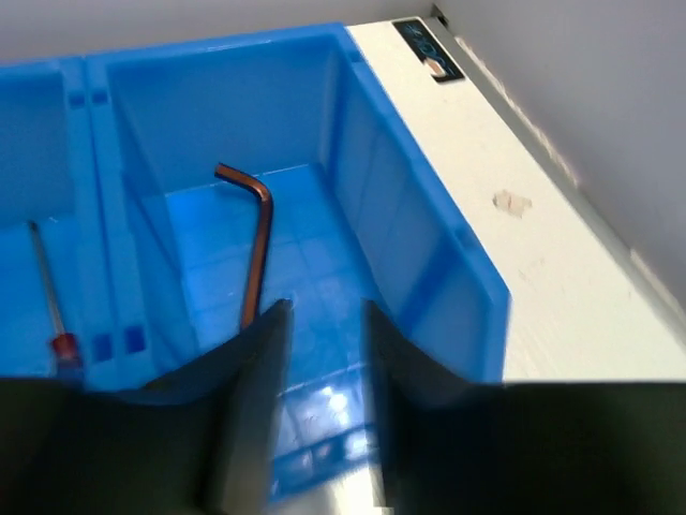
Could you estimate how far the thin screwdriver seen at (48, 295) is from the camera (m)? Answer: 0.26 metres
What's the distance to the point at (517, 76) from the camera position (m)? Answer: 0.42 metres
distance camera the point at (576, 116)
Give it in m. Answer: 0.37 metres
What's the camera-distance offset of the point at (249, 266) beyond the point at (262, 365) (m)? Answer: 0.19 metres
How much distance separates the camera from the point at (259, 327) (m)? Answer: 0.11 metres
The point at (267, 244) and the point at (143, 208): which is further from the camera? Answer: the point at (267, 244)
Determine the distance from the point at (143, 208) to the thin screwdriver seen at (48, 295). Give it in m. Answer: 0.11 metres
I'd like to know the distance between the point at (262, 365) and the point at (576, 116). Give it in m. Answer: 0.39 metres
